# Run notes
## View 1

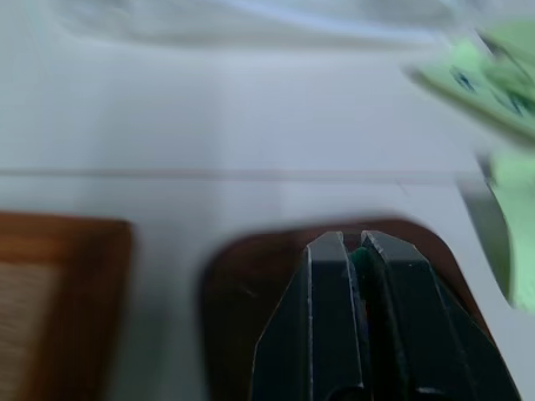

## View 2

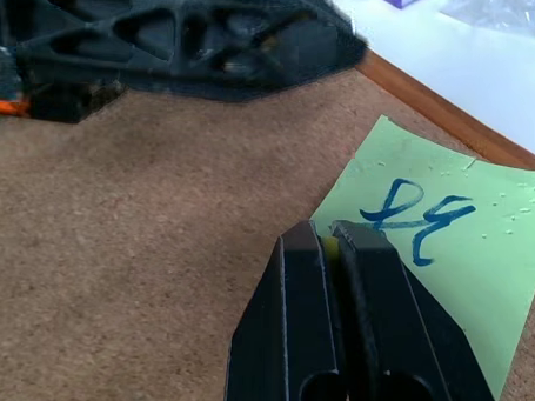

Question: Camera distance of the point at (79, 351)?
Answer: About 16.2 centimeters.

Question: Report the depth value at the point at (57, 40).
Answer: Approximately 11.0 centimeters.

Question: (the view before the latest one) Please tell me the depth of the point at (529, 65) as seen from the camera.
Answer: It's about 26.2 centimeters away.

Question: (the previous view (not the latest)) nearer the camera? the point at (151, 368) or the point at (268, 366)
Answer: The point at (268, 366) is closer.

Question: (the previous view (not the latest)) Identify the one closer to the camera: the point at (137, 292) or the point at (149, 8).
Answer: The point at (137, 292) is closer.

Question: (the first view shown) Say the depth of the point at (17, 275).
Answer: That's 15.3 centimeters.

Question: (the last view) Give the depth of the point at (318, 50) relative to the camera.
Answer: Approximately 11.7 centimeters.

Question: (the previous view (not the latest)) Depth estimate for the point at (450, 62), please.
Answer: 26.2 centimeters, roughly.

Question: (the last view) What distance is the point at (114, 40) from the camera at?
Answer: Somewhere near 11.0 centimeters.

